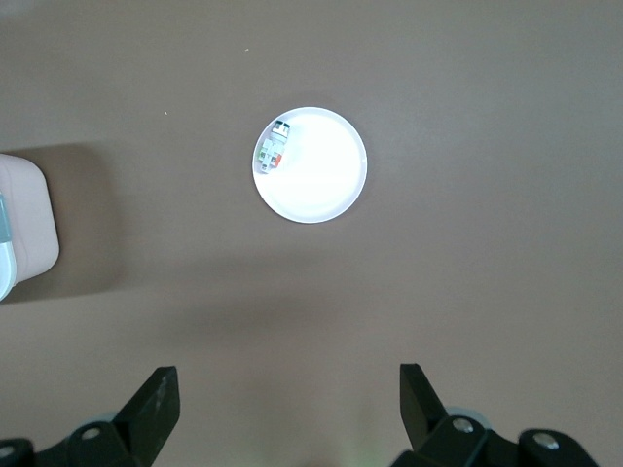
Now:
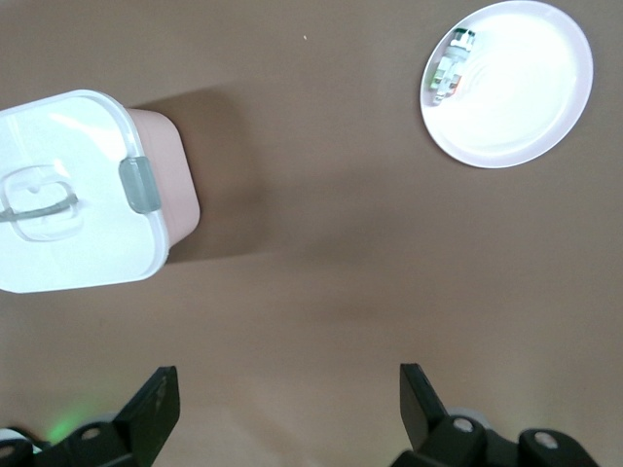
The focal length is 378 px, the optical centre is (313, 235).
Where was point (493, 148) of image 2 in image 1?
[307, 208]
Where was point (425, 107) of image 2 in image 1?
[256, 174]
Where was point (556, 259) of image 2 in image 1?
[358, 295]
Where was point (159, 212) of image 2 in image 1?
[8, 246]
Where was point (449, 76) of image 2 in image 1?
[270, 152]
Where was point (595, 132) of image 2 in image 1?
[375, 201]
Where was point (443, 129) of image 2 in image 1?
[270, 192]
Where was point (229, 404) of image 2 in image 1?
hidden
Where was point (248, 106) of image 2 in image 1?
[113, 162]
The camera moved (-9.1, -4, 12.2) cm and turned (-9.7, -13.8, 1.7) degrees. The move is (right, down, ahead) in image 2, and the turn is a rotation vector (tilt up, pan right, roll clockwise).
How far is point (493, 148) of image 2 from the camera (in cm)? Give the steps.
Match in image 1: (307, 208)
Lens distortion: small
With the camera's turn undone = (307, 208) rotated by (9.7, 13.8, -1.7) degrees = (399, 139)
Disparity in x = 399 − 493 = -94 px
Pixels from centre = 399 − 313 = 86 px
Depth = (focal length × move right − pixels from centre × move ahead) / disparity = (378 × (-9.1) − 86 × 12.2) / (-94) = (-3439.8 − 1049.2) / (-94) = -4489 / (-94) = 47.8 cm
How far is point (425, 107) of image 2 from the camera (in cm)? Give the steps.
Match in image 1: (256, 174)
Lens distortion: small
With the camera's turn undone = (256, 174) rotated by (9.7, 13.8, -1.7) degrees = (344, 107)
Disparity in x = 344 − 425 = -81 px
Pixels from centre = 344 − 313 = 31 px
Depth = (focal length × move right − pixels from centre × move ahead) / disparity = (378 × (-9.1) − 31 × 12.2) / (-81) = (-3439.8 − 378.2) / (-81) = -3818 / (-81) = 47.1 cm
